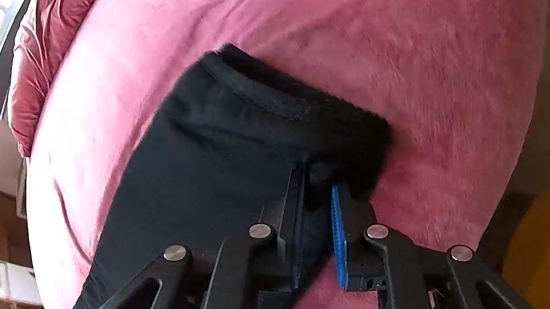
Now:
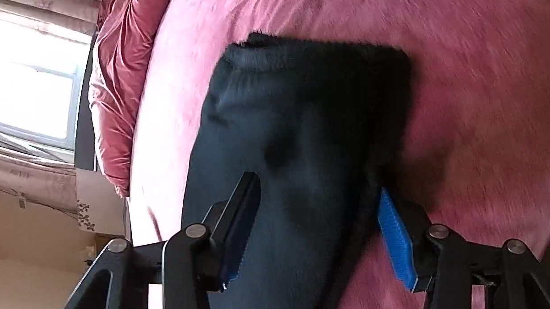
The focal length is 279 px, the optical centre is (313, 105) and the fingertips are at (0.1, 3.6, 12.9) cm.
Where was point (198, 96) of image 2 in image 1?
[140, 83]
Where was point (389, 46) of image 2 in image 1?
[374, 112]
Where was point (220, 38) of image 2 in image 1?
[180, 31]
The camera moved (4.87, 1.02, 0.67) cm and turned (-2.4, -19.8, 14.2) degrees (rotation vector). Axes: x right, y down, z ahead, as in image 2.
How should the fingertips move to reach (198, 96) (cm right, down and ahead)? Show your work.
In image 1: (140, 83)
Lens distortion: too large to triangulate
Depth ~ 32.2 cm
Right of the camera ~ -14.2 cm
Down from the camera ~ -1.1 cm
Offset = (right, down, depth) - fingertips = (-14.2, -1.1, 32.2) - (0.1, 3.6, 12.9) = (-14.3, -4.7, 19.3) cm
Would the fingertips close on that exact spot? no
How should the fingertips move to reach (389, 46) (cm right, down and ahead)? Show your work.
In image 1: (374, 112)
Lens distortion: small
Without the rotation = (374, 112) rotated by (2.4, 19.8, -14.2) degrees = (486, 70)
Disparity in x = 486 - 389 = 97 px
Pixels from centre = 486 - 313 = 173 px
Depth = (focal length * move right - pixels from centre * move ahead) / disparity = (279 * 4.87 - 173 * 0.67) / 97 = (1358.73 - 115.91) / 97 = 1242.82 / 97 = 12.8 cm
Right of the camera = (x - centre x) * depth / focal length = (389 - 313) * 12.8 / 279 = 3.5 cm
Down from the camera = (y - centre y) * depth / focal length = (46 - 105) * 12.8 / 279 = -2.7 cm
Offset = (right, down, depth) - fingertips = (3.5, -2.7, 12.8) - (0.1, 3.6, 12.9) = (3.4, -6.3, -0.1) cm
Would the fingertips close on that exact spot? no
